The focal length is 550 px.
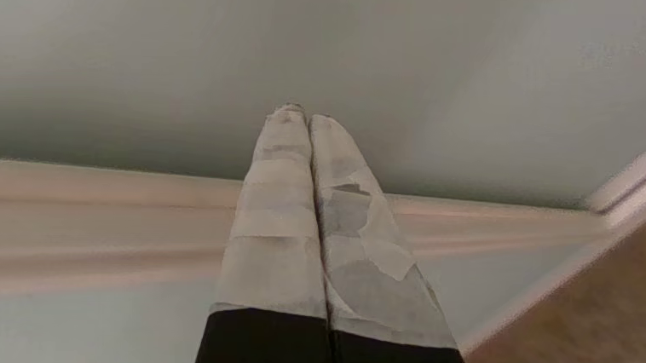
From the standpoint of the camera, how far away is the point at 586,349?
31.26 inches

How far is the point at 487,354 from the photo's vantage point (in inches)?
34.01

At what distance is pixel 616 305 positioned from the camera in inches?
30.68

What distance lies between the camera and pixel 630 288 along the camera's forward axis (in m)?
0.773
